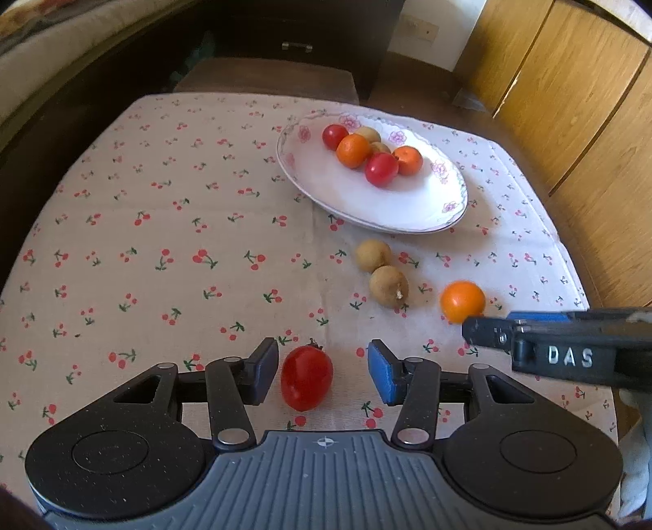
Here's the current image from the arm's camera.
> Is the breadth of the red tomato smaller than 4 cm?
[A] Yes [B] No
A
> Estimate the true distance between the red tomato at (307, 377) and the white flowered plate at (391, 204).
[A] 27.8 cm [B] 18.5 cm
B
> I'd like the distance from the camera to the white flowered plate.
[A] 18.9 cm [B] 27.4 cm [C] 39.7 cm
B
